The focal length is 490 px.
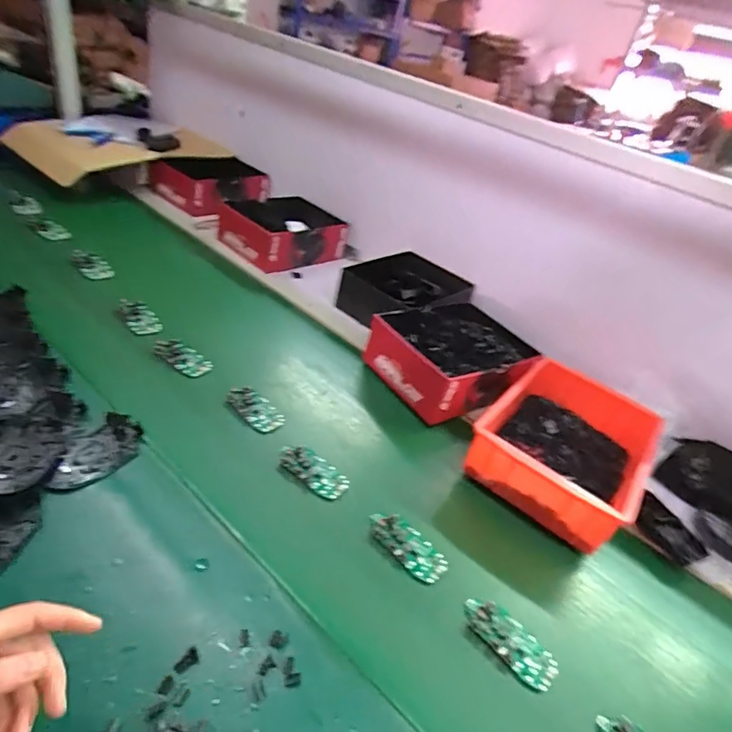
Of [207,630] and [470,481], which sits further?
[470,481]

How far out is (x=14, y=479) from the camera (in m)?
0.510

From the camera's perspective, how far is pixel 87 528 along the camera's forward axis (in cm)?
50.9

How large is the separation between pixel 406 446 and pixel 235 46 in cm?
122.0

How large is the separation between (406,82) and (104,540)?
0.976 m

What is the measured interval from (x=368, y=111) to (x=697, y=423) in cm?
99.1

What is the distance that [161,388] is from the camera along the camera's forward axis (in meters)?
0.707

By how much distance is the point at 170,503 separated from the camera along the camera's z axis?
0.556 meters

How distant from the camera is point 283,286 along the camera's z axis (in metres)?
1.082

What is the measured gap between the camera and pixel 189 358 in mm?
756

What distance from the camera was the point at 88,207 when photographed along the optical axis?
1.163 meters

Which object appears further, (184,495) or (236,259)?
(236,259)

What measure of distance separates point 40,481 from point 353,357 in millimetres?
501

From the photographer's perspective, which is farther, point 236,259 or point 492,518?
point 236,259

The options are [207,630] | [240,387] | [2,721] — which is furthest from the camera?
[240,387]

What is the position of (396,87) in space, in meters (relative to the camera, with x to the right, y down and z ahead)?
(0.065, -0.595, 1.039)

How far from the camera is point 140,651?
42.7 centimetres

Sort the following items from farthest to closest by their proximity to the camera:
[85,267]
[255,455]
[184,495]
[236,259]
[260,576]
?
[236,259] → [85,267] → [255,455] → [184,495] → [260,576]

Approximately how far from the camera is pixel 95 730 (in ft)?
1.233

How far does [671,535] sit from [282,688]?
0.538m

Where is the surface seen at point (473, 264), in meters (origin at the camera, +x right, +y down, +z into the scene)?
(0.362, -0.342, 1.636)

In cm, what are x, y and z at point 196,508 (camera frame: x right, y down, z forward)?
(-19.5, 16.3, 55.7)

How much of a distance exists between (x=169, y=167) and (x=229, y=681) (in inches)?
45.30
